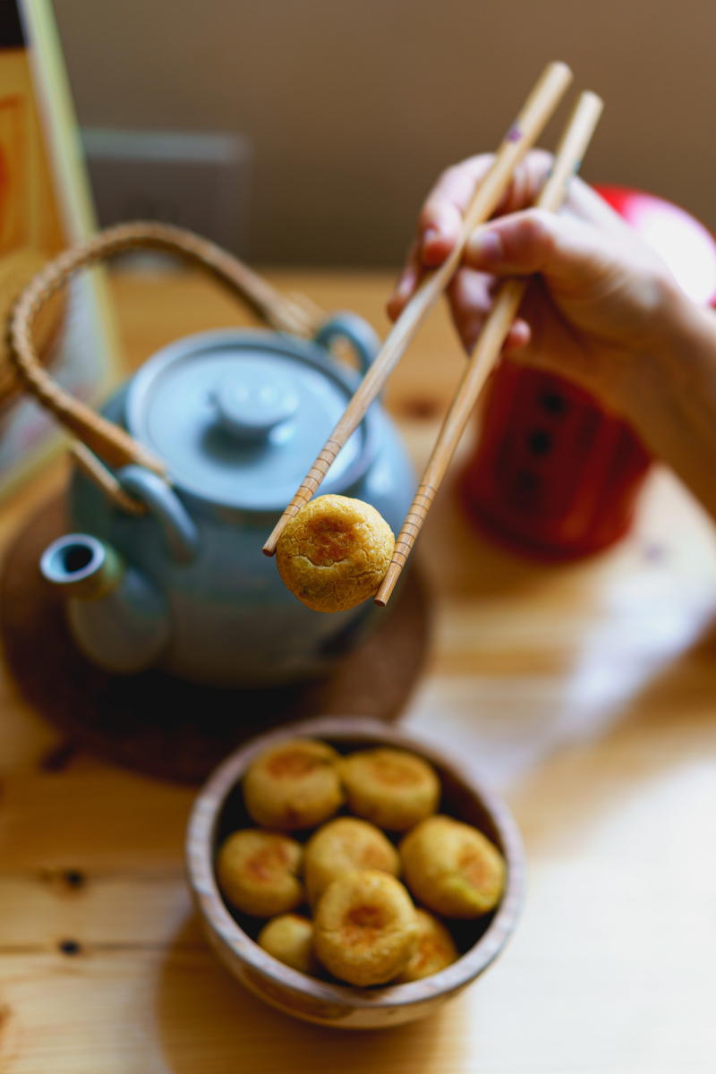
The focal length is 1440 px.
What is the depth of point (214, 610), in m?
0.61
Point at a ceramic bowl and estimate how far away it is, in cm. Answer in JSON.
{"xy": [316, 990], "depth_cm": 52.0}
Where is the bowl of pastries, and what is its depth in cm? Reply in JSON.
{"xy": [351, 871], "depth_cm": 55.6}
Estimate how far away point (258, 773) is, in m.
0.58
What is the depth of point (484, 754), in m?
0.68
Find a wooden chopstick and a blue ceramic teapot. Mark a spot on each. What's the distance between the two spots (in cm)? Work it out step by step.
Wooden chopstick: at (490, 340), depth ≈ 56.0 cm
Blue ceramic teapot: at (219, 506), depth ≈ 59.7 cm
Gap in the image plane ≈ 12.6 cm
Depth gap = 59.7 − 56.0 = 3.7 cm
Distance = √(gap in the image plane² + depth gap²) = √(12.6² + 3.7²) = 13.1 cm
